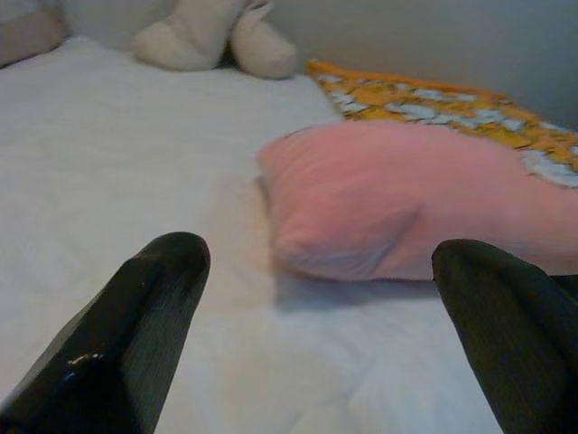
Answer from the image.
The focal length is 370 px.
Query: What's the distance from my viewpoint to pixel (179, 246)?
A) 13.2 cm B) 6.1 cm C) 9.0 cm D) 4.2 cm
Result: C) 9.0 cm
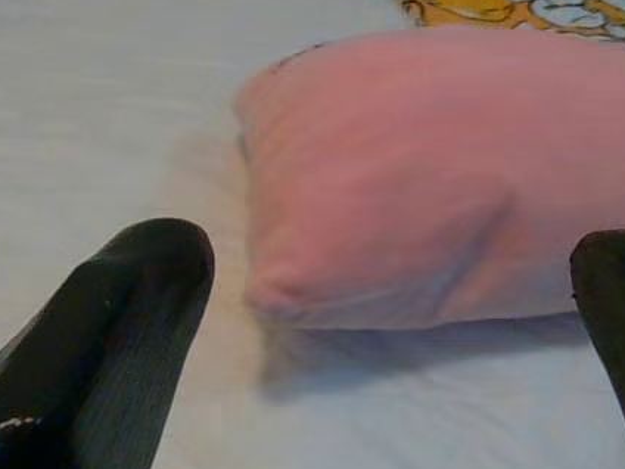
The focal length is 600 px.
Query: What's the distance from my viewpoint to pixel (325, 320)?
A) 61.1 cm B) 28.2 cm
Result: B) 28.2 cm
